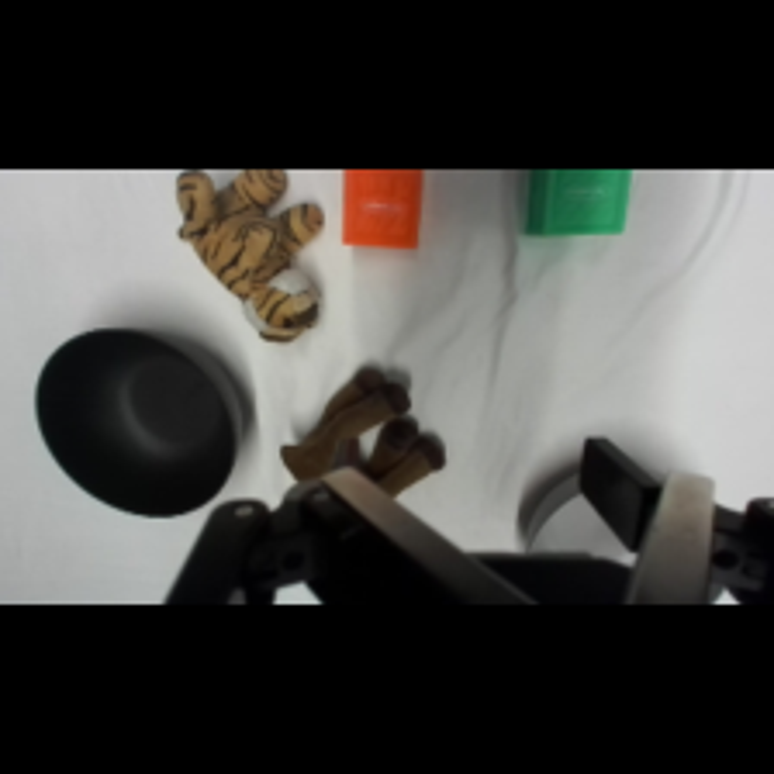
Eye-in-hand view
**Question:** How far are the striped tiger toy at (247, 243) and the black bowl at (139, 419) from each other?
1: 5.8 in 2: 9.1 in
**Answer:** 2

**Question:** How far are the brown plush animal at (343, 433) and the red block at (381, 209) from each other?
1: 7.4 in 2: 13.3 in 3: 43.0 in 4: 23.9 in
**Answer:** 1

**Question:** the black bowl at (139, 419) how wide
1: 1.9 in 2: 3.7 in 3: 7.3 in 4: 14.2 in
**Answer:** 3

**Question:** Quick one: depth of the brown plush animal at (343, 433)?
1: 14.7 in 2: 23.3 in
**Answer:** 1

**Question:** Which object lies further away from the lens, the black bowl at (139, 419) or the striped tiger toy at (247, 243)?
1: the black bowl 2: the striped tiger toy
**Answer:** 1

